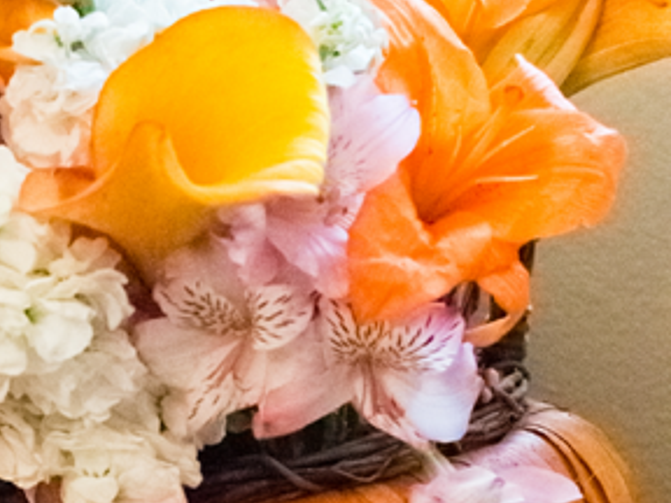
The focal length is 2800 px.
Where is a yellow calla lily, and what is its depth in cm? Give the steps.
Location: (196, 133)
Endpoints: (68, 222), (315, 47)
Apparent size = √((315 − 68)² + (222 − 47)²) = 303 px
True size ≈ 7.8 cm
Depth = focal length × true size ÷ apparent size = 2800 × 7.8 ÷ 303 = 72.1 cm
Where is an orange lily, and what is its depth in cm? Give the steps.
Location: (471, 173)
Endpoints: (436, 299), (516, 61)
Apparent size = √((516 − 436)² + (299 − 61)²) = 251 px
True size ≈ 7.0 cm
Depth = focal length × true size ÷ apparent size = 2800 × 7.0 ÷ 251 = 78.1 cm
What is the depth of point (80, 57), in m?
0.738
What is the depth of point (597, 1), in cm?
82.0
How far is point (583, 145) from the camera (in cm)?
77.4
